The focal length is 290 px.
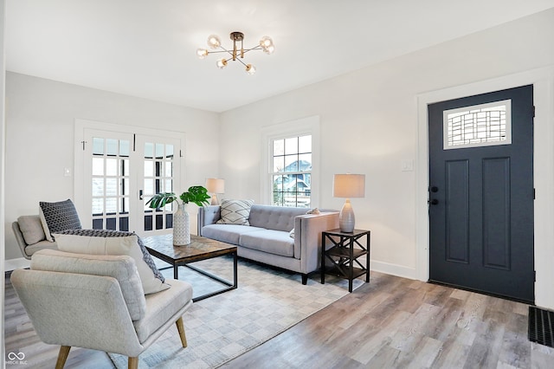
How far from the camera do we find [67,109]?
4.17 metres

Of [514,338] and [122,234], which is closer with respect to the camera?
[122,234]

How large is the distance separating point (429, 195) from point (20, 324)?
3.90 m

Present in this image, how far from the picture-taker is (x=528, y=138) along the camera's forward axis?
8.37ft

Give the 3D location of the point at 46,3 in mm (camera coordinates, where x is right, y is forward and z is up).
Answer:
(-1884, 2328, 1481)

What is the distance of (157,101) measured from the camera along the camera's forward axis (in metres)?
5.09

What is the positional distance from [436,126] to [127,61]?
3.68 meters

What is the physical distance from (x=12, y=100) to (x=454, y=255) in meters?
5.70

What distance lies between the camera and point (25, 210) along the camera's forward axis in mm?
3826

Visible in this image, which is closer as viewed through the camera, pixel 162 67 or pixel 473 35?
pixel 473 35

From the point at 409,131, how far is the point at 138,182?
4.22m

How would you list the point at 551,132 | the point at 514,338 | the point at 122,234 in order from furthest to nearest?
1. the point at 551,132
2. the point at 514,338
3. the point at 122,234

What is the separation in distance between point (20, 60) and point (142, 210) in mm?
2544

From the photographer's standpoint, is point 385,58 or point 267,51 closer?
point 267,51

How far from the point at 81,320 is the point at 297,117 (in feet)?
12.4

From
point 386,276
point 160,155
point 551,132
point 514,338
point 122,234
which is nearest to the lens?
point 122,234

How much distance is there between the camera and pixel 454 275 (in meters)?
3.00

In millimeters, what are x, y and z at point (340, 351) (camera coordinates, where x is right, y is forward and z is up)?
(412, 1844, -1078)

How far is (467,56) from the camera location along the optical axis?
288 centimetres

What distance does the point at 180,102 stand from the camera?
17.2 feet

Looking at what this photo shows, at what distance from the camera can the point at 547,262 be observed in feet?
8.05

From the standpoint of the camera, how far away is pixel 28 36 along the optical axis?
2.87 m

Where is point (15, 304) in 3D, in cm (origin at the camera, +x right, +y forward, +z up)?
(-232, 253, -106)
